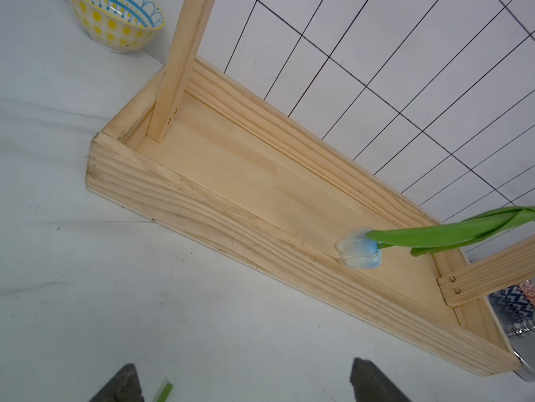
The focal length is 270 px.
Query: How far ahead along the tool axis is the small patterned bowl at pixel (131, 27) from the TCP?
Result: 30.4 cm.
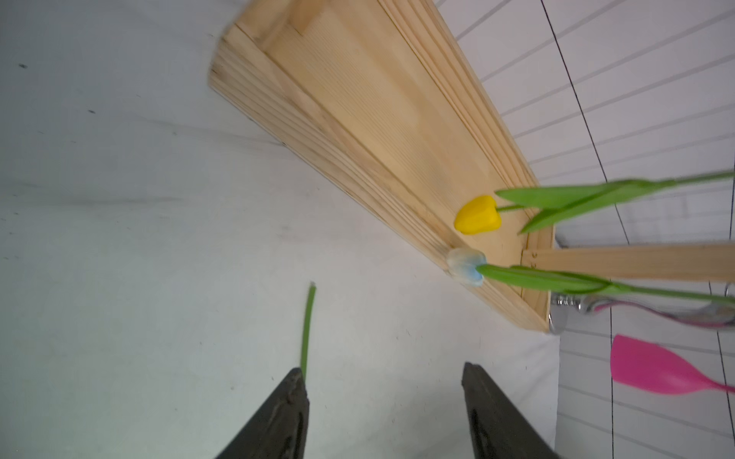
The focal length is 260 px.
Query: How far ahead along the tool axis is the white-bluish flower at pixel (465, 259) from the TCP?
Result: 16.5 cm.
